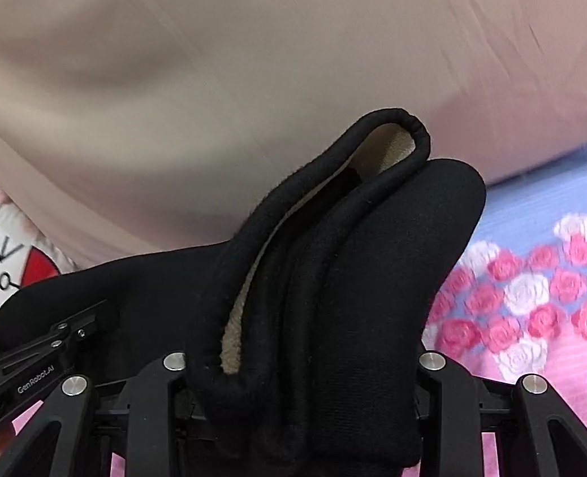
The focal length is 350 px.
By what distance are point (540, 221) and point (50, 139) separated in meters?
0.513

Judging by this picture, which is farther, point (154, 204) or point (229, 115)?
point (154, 204)

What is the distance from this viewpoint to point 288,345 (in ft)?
0.293

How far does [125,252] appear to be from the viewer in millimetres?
507

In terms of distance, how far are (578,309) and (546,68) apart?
17.6cm

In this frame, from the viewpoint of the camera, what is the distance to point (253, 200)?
1.038ft

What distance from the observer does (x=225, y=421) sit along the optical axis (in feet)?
0.248

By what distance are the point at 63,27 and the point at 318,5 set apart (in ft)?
0.760

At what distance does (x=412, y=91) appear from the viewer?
0.213 metres

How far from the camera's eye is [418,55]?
19.5cm

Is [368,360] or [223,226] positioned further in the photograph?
[223,226]

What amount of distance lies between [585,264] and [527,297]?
58 mm

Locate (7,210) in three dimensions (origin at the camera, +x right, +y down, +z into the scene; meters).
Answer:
(-0.660, -0.046, 0.603)

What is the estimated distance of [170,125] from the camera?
0.265 metres

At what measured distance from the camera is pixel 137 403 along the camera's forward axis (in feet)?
0.234

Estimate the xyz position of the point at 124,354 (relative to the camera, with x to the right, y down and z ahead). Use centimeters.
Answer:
(-10.4, 7.4, 19.0)

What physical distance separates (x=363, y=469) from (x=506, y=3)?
25.6cm

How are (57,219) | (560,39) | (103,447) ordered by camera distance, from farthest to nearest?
1. (57,219)
2. (560,39)
3. (103,447)

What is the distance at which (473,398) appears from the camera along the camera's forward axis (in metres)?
0.070

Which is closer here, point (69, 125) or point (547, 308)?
point (547, 308)

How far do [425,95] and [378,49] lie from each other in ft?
0.155

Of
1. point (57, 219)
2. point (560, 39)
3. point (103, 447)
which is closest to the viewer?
point (103, 447)

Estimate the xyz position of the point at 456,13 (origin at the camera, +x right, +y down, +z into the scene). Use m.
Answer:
(0.104, -0.141, 0.170)
